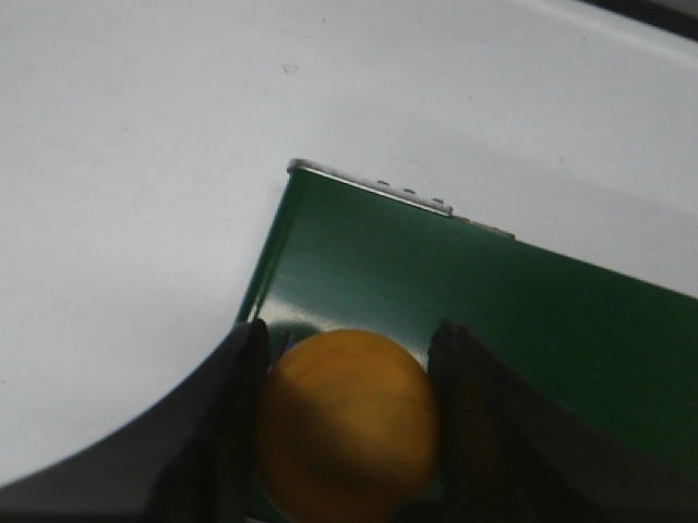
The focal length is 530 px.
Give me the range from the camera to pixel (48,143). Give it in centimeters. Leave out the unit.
31.0
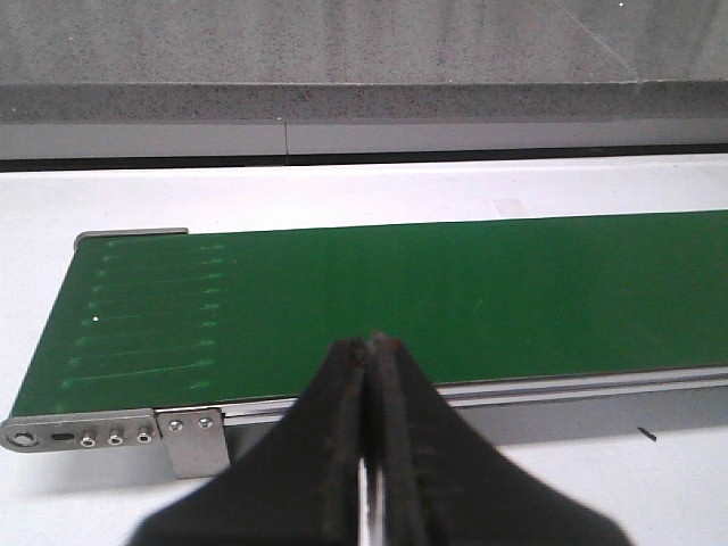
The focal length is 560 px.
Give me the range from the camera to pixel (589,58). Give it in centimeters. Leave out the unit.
63.2
